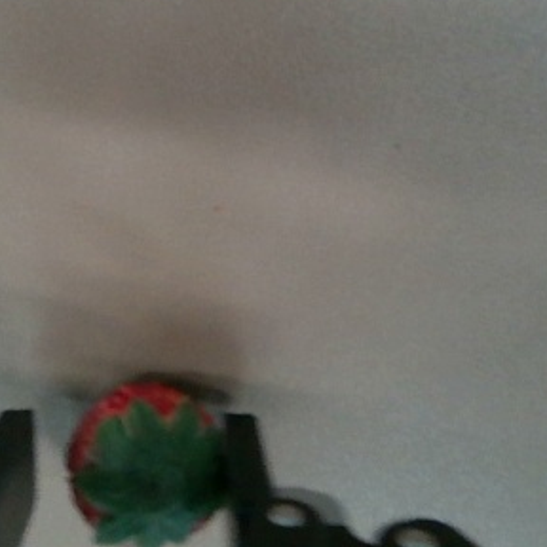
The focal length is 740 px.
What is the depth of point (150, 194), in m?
0.134
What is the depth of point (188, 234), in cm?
13.8
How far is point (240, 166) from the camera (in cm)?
13.1
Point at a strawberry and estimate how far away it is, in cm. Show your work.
Location: (143, 460)
Opposite edges: (76, 505), (217, 426)
Size in the image = √((217 − 76)² + (505 − 426)²) = 162 px
Real size ≈ 3.1 cm
Depth = focal length × real size ÷ size in the image = 740 × 3.1 ÷ 162 = 14.2 cm
